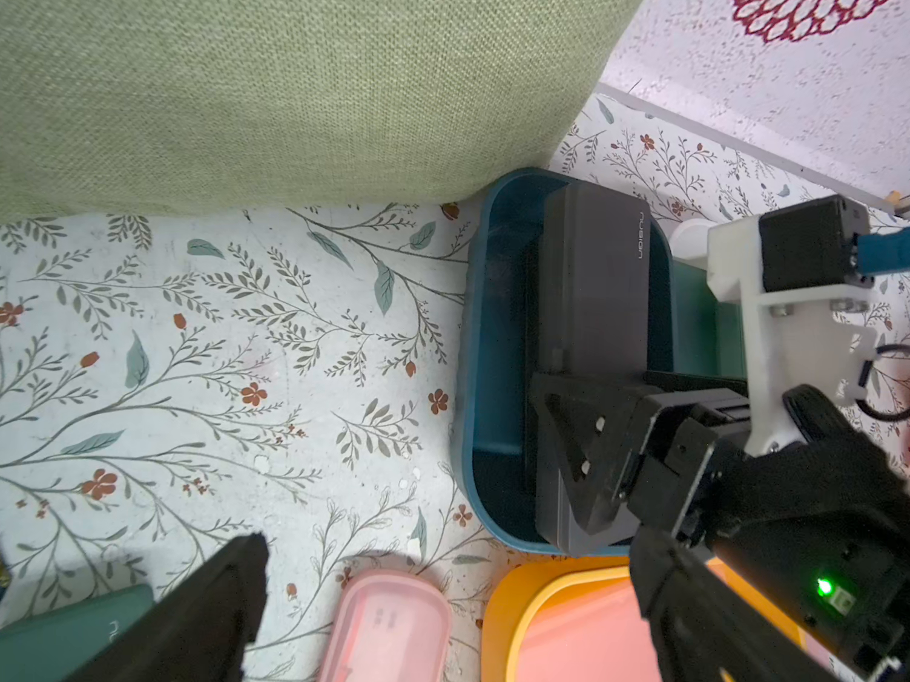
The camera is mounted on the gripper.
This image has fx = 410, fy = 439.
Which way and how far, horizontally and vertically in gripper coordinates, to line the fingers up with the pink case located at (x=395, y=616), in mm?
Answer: left by 42 millimeters and down by 180 millimeters
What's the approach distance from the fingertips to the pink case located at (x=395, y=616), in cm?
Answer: 8.9 centimeters
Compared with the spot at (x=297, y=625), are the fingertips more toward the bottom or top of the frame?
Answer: top
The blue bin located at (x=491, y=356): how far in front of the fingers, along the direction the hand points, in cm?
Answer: 21.6 centimeters
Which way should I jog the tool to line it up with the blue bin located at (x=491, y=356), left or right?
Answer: right
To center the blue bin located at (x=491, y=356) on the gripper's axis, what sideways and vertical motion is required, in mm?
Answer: right by 24 millimeters and down by 78 millimeters
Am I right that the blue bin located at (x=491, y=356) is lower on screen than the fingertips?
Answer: no
